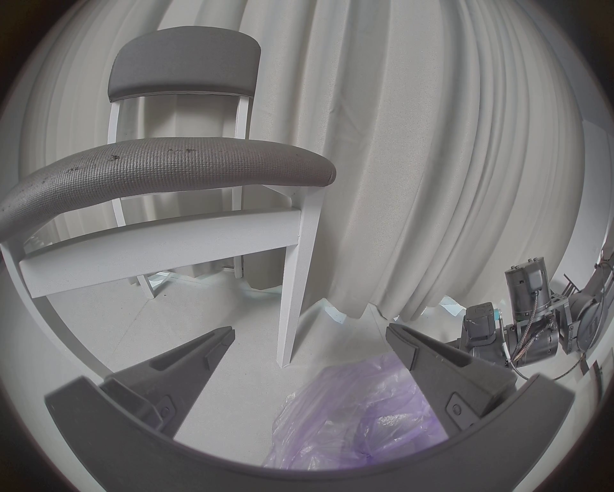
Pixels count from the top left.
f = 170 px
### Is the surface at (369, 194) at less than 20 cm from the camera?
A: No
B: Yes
A

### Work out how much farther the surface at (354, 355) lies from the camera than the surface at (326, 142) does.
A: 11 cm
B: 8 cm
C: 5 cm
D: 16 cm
D

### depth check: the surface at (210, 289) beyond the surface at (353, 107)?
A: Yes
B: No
A

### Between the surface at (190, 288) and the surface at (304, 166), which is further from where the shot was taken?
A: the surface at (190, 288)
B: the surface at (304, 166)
A

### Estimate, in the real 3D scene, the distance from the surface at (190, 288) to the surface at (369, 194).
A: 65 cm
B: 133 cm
A

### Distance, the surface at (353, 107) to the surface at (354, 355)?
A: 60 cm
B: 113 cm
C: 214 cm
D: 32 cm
A

